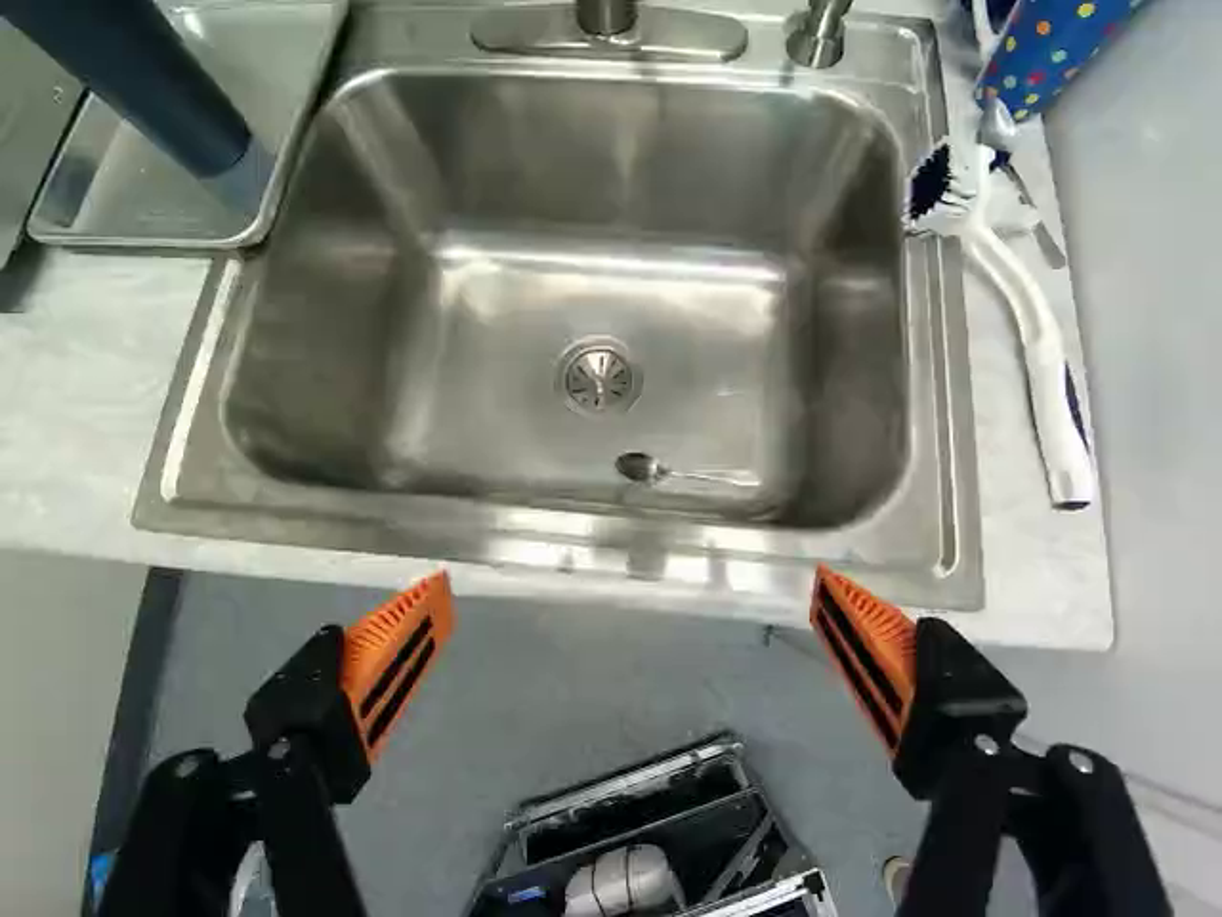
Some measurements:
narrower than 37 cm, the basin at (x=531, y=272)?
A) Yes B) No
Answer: B
